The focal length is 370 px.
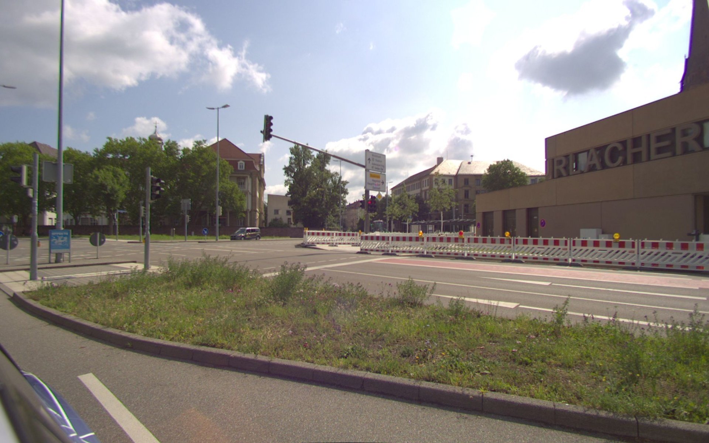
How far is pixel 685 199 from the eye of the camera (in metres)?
16.9

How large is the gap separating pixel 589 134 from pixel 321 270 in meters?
19.2

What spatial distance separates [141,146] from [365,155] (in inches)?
2566

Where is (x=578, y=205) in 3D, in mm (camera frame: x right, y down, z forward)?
(14242, -913, 22880)

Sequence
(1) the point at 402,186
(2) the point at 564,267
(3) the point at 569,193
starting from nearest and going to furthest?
(2) the point at 564,267
(3) the point at 569,193
(1) the point at 402,186

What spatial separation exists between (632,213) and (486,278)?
14302mm

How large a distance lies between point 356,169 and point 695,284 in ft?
53.3

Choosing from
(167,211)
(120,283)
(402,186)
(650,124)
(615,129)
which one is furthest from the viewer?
(167,211)

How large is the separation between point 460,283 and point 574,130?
62.6 ft

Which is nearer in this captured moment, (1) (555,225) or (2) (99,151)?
(1) (555,225)

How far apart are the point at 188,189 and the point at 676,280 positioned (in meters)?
69.8

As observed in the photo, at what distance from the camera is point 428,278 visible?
10418 millimetres

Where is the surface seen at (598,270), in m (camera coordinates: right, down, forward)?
(8.23, 1.61, 12.19)

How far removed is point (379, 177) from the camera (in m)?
23.3

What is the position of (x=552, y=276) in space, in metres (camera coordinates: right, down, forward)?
(5.90, 1.57, 10.66)

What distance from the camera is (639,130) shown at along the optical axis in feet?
62.5

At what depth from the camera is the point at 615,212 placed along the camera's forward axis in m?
20.3

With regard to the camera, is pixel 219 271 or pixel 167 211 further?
pixel 167 211

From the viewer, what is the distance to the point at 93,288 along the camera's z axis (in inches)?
313

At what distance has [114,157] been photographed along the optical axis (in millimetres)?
68929

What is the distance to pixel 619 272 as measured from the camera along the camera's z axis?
11.3 metres

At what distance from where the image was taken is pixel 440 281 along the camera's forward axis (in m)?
9.90
